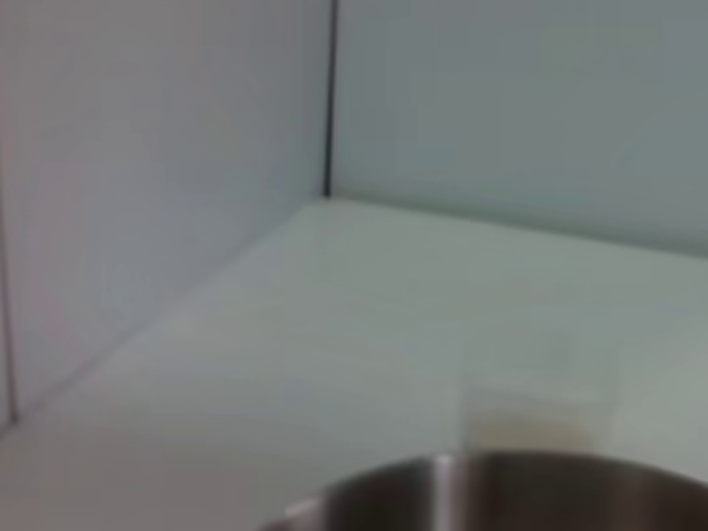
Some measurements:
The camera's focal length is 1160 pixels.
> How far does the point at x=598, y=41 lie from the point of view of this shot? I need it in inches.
about 32.1 in
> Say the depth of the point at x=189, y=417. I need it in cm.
about 60.7 cm
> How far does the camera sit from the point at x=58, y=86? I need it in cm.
about 57.1 cm
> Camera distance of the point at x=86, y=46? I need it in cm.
about 58.5 cm
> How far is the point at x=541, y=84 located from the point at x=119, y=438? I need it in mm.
about 420 mm
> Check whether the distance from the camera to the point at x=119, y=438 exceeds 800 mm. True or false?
false
